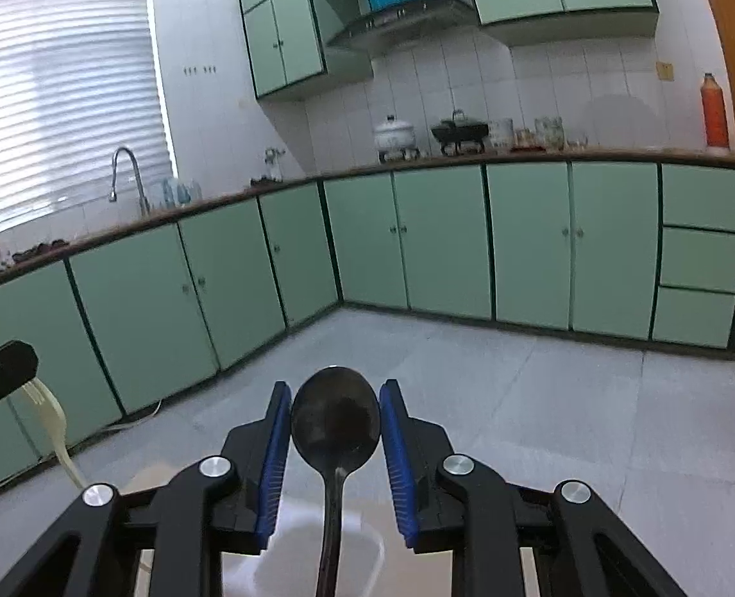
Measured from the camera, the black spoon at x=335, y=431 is 11 cm away.
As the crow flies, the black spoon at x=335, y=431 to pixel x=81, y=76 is 226 cm.
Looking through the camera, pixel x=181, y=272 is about 147 cm away.
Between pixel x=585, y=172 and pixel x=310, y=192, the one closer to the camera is pixel x=585, y=172.
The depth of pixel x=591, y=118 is 156 cm.
